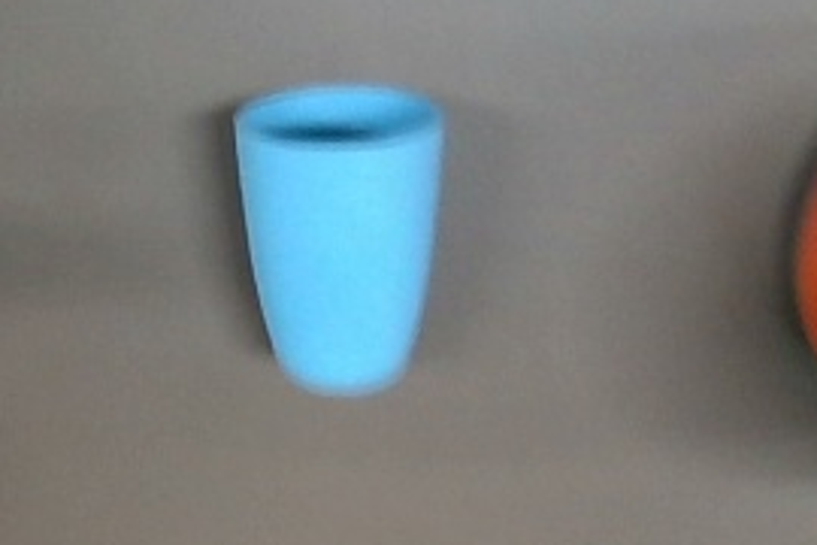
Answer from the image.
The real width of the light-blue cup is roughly 68 millimetres.
